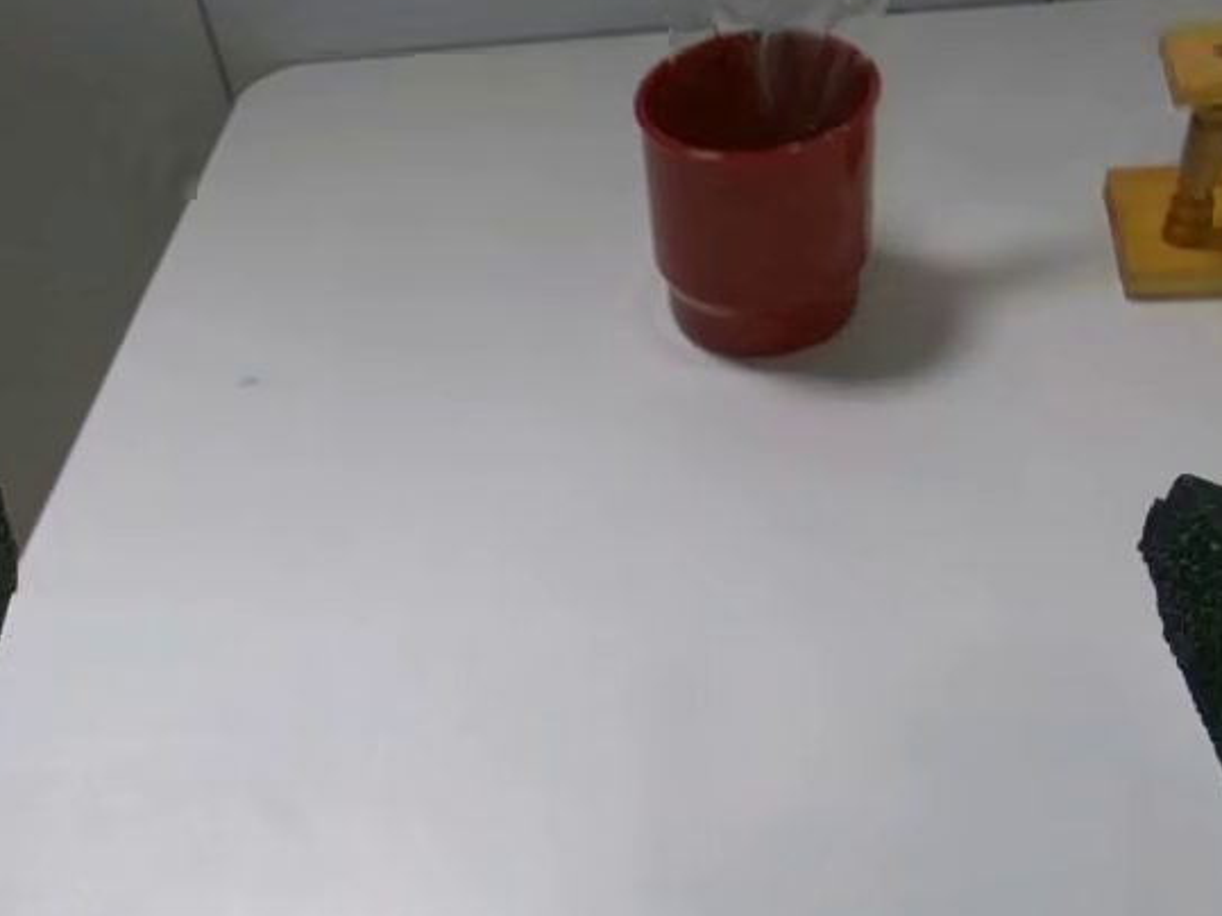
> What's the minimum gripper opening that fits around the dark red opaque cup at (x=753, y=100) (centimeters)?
approximately 7.3 cm
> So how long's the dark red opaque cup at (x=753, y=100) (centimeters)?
approximately 11.2 cm
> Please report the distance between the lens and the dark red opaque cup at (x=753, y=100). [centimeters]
approximately 52.4 cm
